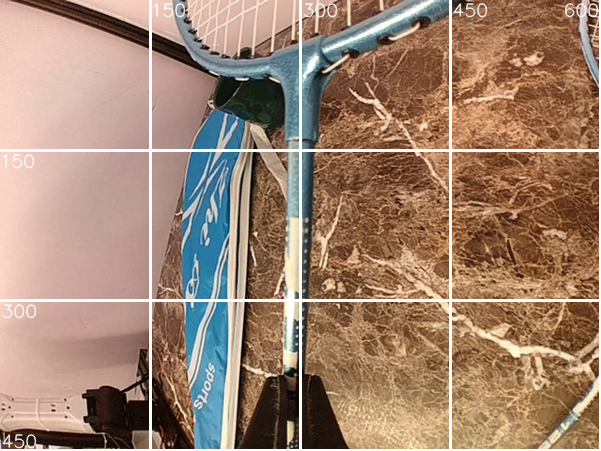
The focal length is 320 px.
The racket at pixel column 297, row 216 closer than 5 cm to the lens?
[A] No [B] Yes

A

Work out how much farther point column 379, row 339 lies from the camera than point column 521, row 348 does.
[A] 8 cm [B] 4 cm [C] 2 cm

A

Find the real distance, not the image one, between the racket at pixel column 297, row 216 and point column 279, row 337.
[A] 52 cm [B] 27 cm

B

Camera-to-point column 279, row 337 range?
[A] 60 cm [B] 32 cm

B

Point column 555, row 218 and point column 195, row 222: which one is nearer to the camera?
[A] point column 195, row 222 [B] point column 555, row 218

B

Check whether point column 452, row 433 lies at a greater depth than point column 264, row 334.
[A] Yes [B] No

B

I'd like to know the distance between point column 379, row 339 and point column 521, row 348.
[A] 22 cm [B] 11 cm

B

